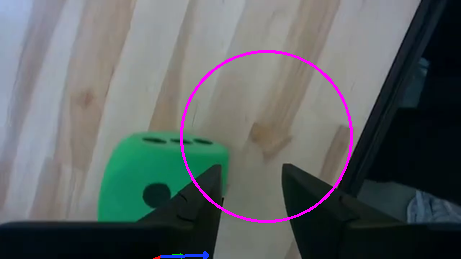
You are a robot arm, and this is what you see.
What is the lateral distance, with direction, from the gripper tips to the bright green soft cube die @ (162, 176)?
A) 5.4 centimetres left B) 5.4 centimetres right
A
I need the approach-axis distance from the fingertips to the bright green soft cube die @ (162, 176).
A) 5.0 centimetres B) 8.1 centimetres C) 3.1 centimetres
C
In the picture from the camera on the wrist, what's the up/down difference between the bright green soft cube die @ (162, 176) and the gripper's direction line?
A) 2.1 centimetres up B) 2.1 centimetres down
B
